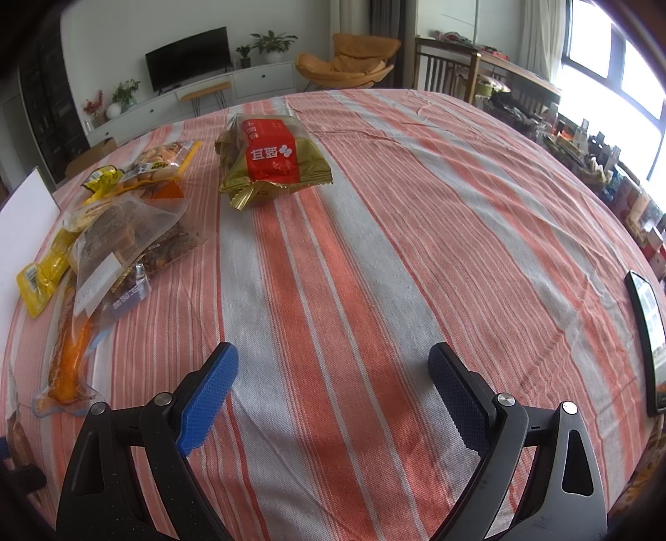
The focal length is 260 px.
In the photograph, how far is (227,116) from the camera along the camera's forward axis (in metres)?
0.352

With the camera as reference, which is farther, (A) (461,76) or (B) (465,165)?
(A) (461,76)

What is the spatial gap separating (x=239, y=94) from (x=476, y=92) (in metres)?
2.097

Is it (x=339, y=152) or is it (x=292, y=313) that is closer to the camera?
(x=292, y=313)

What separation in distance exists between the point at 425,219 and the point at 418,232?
1.7cm

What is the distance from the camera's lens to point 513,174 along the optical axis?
226mm

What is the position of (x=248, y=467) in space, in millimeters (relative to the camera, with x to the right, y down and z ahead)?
(-35, 82, 84)

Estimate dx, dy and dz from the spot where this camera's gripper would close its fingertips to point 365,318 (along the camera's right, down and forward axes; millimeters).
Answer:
(17, -15, -1)

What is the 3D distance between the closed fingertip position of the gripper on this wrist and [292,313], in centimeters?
2.6

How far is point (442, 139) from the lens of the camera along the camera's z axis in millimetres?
269

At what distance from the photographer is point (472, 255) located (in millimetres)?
152

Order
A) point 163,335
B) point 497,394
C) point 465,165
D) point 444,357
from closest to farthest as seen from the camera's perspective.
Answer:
point 497,394
point 444,357
point 163,335
point 465,165

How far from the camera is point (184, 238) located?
160mm

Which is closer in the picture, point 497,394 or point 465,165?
point 497,394

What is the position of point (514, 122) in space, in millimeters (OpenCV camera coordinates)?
(521, -431, 485)

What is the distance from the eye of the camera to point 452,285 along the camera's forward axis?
0.139 meters

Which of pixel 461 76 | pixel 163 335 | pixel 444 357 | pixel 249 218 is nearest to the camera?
pixel 444 357

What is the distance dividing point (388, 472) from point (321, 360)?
6.1cm

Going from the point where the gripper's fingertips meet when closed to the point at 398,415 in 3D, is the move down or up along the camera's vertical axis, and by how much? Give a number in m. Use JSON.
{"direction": "down", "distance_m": 0.025}

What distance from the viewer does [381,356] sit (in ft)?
0.379

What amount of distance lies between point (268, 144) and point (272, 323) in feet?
0.368

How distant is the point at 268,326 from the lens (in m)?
0.127

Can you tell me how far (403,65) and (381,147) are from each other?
2.400 m

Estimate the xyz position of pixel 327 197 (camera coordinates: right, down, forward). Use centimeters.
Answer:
(-0.2, -6.0, 19.1)

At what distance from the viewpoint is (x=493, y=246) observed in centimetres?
15.7

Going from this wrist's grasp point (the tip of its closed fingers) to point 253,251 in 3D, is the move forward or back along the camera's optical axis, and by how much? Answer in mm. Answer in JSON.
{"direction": "forward", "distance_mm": 29}

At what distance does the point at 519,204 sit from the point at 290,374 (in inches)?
9.52
